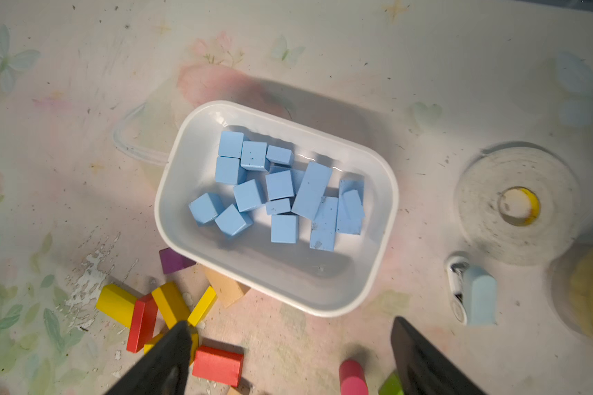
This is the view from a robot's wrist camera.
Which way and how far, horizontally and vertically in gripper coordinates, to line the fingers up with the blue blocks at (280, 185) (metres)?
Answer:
0.008 metres to the left and 0.031 metres down.
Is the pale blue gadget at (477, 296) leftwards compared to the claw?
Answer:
No.
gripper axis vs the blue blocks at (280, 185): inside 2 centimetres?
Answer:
No.
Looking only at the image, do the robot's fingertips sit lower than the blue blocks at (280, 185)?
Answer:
Yes.
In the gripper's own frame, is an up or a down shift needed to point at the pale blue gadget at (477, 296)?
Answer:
Down.
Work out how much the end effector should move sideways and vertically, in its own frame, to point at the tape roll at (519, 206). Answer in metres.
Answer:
0.267 metres to the right and 0.041 metres down.
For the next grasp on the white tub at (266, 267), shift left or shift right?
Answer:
Left.
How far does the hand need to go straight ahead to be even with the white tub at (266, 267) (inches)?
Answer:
6.4 inches.
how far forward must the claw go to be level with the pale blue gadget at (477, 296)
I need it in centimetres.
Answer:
10.5 centimetres.
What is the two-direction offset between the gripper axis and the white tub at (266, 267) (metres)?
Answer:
0.025 metres to the left and 0.119 metres down.
